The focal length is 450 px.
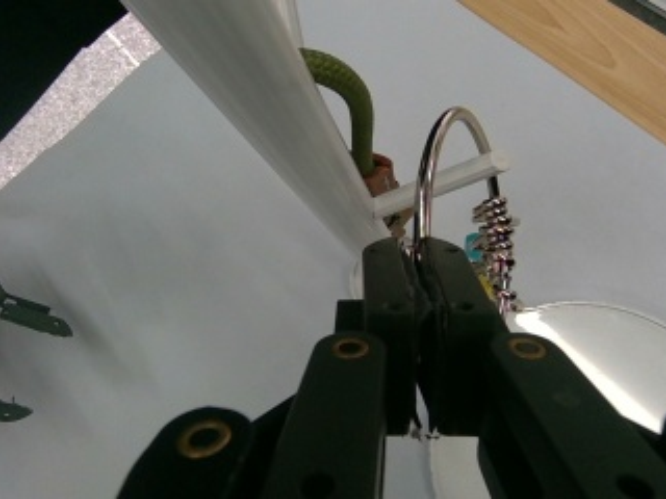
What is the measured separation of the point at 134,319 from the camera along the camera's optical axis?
0.341 m

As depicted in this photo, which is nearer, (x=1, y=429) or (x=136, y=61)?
(x=1, y=429)

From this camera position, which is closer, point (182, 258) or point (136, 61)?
point (182, 258)

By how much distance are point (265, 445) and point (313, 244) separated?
25.6 centimetres

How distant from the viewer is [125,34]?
1390 millimetres

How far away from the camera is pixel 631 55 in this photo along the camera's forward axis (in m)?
0.306

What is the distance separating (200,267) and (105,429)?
0.128 m

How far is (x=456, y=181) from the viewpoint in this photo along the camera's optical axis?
121 mm

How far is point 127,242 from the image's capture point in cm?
36.0

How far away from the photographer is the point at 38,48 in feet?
3.513

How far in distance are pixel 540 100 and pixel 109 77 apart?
4.564 ft

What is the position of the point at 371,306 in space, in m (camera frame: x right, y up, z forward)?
(0.007, -0.010, 0.081)

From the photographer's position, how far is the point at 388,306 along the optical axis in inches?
3.20

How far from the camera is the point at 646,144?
26.9cm

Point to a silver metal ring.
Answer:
[440,156]

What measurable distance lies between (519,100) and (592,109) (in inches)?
1.85

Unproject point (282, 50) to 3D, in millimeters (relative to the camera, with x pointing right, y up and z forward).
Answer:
(-9, 36, 84)

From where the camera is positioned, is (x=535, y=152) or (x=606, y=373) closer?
(x=606, y=373)
